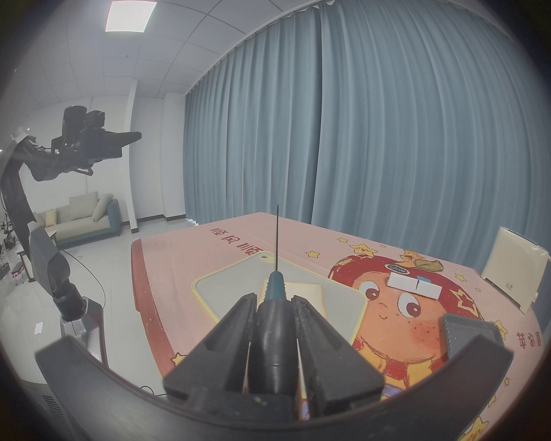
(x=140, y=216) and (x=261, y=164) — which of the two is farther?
(x=140, y=216)

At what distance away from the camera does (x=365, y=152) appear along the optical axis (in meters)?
0.85

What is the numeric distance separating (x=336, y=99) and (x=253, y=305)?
126.1cm

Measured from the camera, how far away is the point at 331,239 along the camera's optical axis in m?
0.47

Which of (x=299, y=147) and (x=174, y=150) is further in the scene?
(x=174, y=150)

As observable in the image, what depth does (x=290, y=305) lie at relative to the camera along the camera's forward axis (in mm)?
76

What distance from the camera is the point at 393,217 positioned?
0.78 metres

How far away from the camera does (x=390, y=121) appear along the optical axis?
0.66 meters

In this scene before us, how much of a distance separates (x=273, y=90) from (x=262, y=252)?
57.28 inches

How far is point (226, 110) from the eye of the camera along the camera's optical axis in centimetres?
159.1

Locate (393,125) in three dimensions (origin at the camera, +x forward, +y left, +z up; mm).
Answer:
(658, -721, 577)

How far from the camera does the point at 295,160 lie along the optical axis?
1132 mm

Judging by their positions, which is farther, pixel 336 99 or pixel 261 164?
pixel 261 164

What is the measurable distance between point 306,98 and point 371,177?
30.12 inches

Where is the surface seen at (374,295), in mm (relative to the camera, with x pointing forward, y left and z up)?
(223, -180, -136)

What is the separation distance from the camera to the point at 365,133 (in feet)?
2.66

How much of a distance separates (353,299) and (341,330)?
0.229ft

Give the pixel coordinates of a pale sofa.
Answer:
(80, 215)
